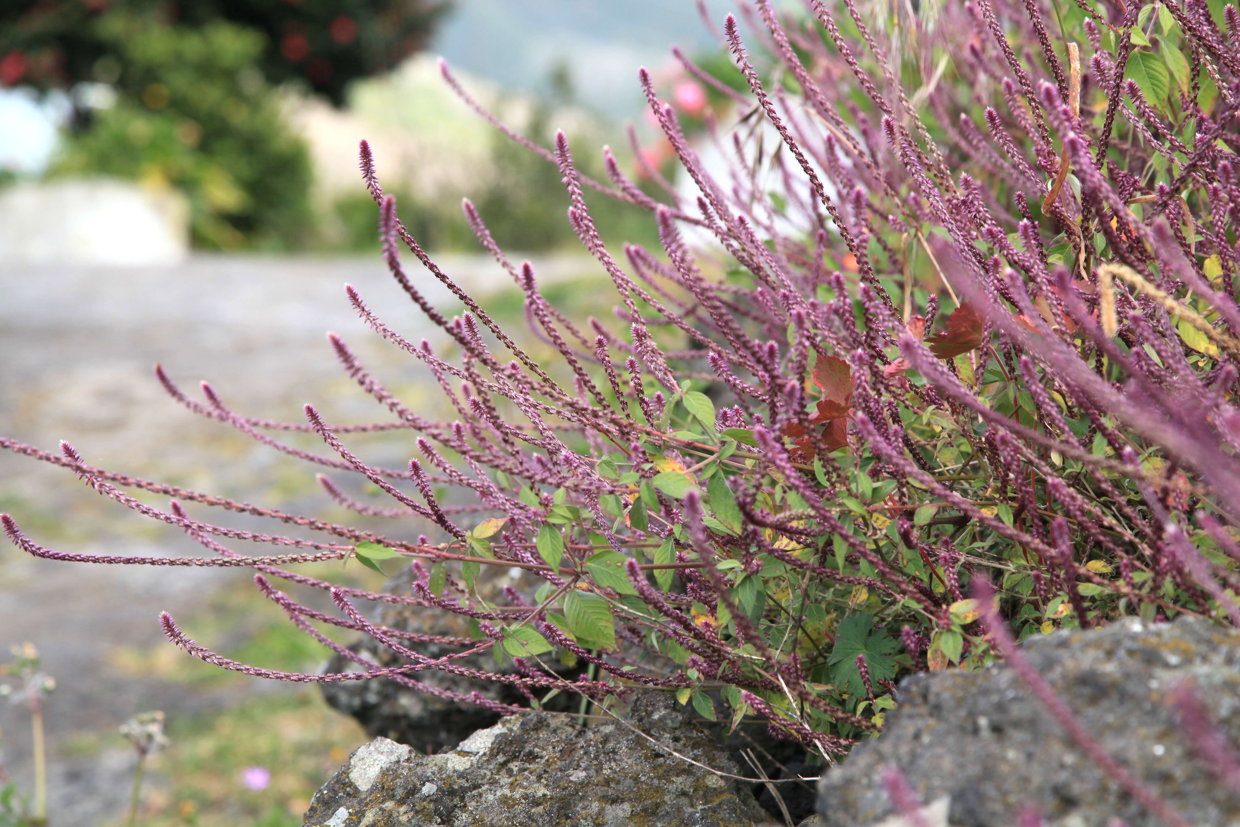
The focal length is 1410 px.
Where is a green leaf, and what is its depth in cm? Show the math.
Position in the image: (864, 645)
Endpoints: (851, 693), (872, 615)
Span in the image = √((872 - 851)² + (693 - 615)²) = 81 px
Real span ≈ 7.5 cm
Depth = focal length · real span / span in the image = 1410 · 7.5 / 81 = 130.6 cm
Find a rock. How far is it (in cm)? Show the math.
Position in the image: (417, 706)
Endpoints: (345, 713), (541, 582)
Span in the image = √((541 - 345)² + (713 - 582)²) = 236 px
Real span ≈ 29.4 cm
Depth = focal length · real span / span in the image = 1410 · 29.4 / 236 = 175.7 cm
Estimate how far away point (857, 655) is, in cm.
128.1
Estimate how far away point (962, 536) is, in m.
1.31
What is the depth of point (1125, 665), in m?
1.09
